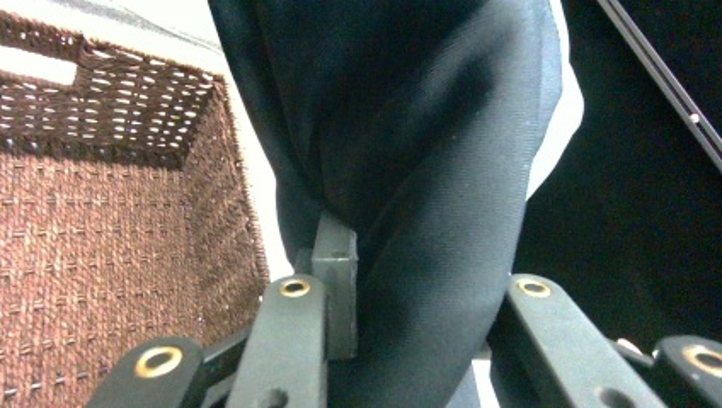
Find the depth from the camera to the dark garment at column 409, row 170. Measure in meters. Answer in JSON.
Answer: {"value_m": 0.071}
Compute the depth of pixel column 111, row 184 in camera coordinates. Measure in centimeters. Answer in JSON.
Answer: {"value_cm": 30.5}
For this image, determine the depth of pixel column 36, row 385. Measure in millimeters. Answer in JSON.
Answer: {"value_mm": 224}
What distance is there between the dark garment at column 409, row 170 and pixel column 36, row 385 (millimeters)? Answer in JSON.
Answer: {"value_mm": 283}
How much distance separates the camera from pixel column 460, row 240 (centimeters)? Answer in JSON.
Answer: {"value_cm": 6.5}
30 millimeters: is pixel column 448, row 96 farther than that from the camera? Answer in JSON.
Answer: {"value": true}
